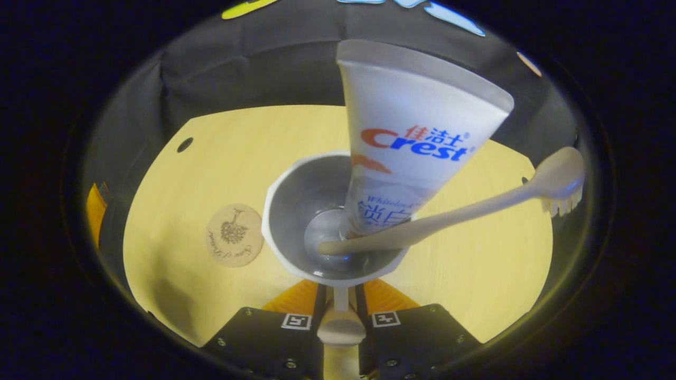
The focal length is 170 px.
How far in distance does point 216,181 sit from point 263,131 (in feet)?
0.457

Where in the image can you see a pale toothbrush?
[477, 210]

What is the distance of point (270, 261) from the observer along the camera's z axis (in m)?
0.166

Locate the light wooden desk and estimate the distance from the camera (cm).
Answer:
[237,158], 24.6 cm

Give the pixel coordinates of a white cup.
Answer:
[296,179]

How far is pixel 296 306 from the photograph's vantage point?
81 millimetres

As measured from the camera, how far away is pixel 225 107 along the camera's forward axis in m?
0.459

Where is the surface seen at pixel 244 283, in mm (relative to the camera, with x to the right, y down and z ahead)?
(-109, 117, 148)

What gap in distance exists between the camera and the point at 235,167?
23.7 cm

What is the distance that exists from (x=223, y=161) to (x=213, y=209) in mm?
104

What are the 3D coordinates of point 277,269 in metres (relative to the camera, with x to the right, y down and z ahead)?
(-0.068, 0.094, 0.161)

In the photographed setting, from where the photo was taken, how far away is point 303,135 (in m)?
0.273

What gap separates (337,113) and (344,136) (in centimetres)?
8.8

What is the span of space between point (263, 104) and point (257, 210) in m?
0.468

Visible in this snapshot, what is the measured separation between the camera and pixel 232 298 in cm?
13.4

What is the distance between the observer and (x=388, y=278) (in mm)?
158

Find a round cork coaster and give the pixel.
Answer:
[235, 234]

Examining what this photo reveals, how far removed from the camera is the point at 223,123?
315 mm

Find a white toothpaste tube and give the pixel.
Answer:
[417, 136]

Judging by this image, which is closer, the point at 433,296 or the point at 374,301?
the point at 374,301

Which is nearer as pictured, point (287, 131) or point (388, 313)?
point (388, 313)

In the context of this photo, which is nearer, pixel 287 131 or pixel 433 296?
pixel 433 296
